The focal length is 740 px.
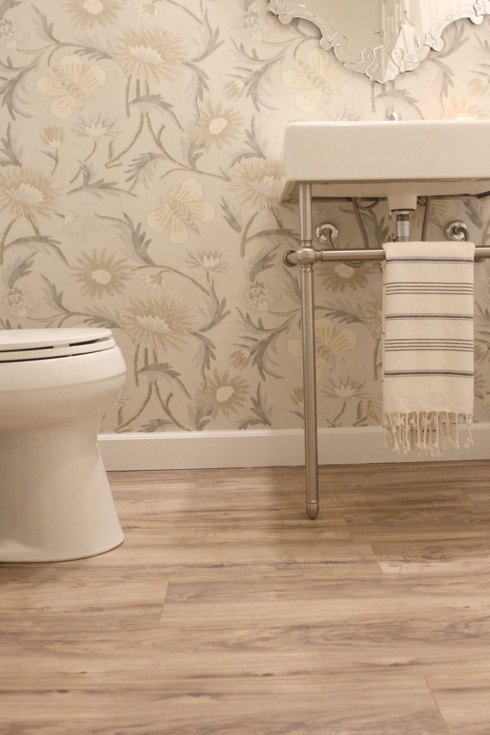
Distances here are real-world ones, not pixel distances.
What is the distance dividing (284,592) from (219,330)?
892 millimetres

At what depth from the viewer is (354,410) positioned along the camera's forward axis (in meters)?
2.03

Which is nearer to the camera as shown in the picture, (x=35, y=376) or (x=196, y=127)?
(x=35, y=376)

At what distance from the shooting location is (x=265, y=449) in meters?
2.02

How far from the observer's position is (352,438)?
6.62 feet

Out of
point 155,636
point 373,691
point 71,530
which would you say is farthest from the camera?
point 71,530

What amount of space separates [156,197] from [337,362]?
0.65m

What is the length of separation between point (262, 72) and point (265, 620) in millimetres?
1366

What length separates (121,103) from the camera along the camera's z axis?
191cm

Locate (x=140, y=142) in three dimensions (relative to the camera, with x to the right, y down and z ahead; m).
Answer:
(-0.27, -0.58, 1.93)

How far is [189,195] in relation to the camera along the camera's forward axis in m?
1.94

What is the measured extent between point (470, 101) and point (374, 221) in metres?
0.39

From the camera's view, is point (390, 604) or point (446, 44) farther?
point (446, 44)

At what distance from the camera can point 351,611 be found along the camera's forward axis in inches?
46.2

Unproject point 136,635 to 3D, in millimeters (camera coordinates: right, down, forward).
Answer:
(-163, 404, 1123)

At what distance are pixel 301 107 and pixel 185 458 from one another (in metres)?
0.97

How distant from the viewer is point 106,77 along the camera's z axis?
1903 millimetres

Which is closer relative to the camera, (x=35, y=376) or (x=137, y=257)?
(x=35, y=376)

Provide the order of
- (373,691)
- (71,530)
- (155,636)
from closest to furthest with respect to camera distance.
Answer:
(373,691)
(155,636)
(71,530)

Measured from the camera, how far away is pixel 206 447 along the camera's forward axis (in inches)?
79.6

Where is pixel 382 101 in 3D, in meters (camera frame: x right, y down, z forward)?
(0.36, -0.69, 1.92)

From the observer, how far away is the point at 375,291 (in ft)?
6.54

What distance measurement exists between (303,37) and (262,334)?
76cm
